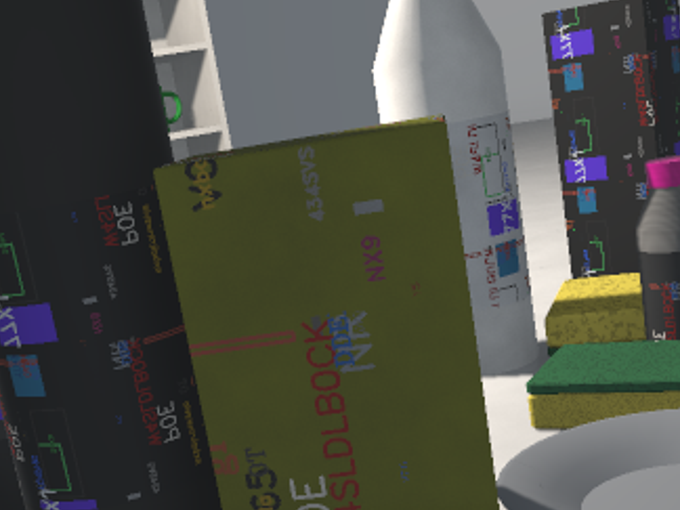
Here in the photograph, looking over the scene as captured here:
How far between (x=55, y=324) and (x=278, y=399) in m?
0.093

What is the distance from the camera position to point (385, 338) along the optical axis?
0.353 meters

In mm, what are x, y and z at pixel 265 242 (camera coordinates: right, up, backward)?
(-24, 4, -351)

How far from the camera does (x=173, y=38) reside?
7.038ft

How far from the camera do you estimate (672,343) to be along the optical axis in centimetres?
55.5

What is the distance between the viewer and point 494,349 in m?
0.638

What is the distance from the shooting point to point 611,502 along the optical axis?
41.8 centimetres

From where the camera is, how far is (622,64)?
0.747 metres

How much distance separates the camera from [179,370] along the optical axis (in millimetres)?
412

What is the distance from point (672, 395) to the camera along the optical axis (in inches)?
19.51

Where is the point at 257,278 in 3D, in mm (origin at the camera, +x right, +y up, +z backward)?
(-27, -8, -353)

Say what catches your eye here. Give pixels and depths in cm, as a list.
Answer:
- box [338,370]: 35.6 cm
- sponge [651,378]: 50.1 cm
